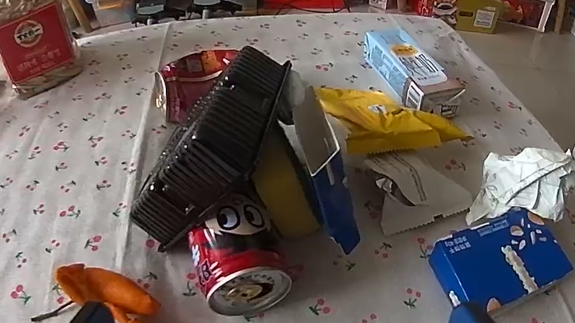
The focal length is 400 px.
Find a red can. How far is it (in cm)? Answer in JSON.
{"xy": [237, 261], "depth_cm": 19.9}
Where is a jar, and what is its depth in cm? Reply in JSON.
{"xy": [22, 11], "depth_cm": 31.6}
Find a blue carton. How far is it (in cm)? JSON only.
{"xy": [492, 264], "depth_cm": 22.2}
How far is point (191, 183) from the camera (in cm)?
20.2
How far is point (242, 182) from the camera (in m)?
0.192
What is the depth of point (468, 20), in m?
1.158
